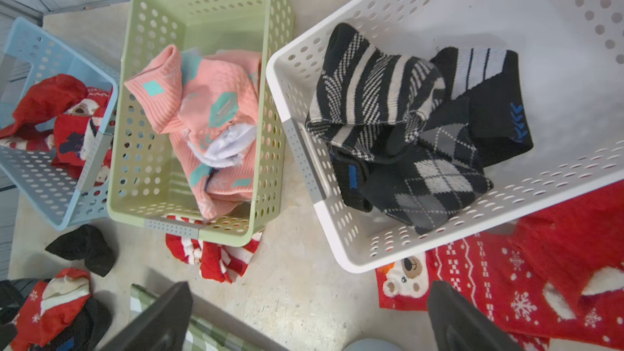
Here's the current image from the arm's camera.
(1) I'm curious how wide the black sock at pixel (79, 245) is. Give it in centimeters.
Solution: Approx. 6.1 cm
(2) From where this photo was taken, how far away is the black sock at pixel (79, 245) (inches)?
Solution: Approx. 15.5 in
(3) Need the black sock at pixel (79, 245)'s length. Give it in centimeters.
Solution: Approx. 9.6 cm
